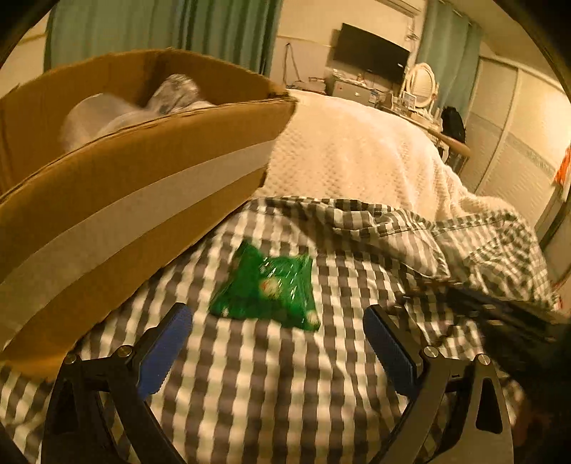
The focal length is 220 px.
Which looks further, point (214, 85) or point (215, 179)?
point (214, 85)

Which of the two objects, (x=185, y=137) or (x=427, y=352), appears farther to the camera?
(x=185, y=137)

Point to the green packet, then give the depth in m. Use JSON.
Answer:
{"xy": [266, 291], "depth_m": 0.153}

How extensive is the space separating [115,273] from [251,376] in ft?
0.352

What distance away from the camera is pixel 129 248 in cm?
9.5

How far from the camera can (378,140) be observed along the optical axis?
35.9 cm

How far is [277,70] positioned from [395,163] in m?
1.919

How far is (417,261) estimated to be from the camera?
0.638 feet

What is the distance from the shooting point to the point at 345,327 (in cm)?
16.4

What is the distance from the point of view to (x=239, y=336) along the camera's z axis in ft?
0.479

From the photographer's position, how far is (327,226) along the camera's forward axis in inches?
8.49

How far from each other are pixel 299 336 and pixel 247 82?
0.224 meters

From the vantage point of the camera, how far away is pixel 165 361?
0.071 meters

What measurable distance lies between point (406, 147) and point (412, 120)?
66.48 inches

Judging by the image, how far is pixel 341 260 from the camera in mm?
207

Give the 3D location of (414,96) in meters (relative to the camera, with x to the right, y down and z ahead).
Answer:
(1.357, -1.465, 1.489)

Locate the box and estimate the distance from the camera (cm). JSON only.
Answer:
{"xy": [142, 199], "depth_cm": 8.5}

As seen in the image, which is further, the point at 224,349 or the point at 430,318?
the point at 430,318

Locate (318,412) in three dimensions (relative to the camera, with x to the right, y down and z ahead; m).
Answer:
(0.027, 0.113, 0.113)
